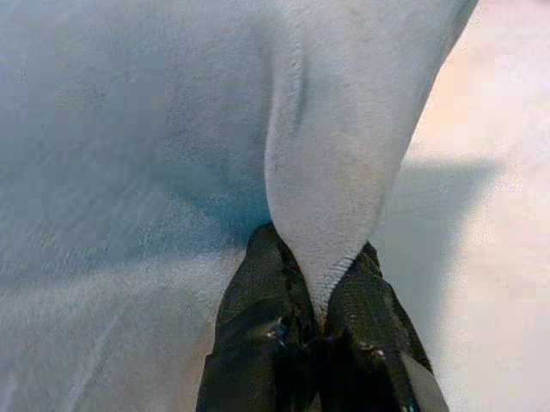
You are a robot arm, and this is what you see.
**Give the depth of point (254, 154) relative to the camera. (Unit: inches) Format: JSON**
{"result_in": 3.4}

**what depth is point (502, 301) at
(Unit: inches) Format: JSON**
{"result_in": 8.7}

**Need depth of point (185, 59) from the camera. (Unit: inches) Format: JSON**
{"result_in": 3.4}

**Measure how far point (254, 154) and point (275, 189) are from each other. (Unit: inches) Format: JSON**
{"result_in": 0.5}

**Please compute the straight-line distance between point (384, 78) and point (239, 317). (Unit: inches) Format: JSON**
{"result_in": 2.6}

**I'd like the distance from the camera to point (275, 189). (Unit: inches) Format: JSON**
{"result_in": 3.2}

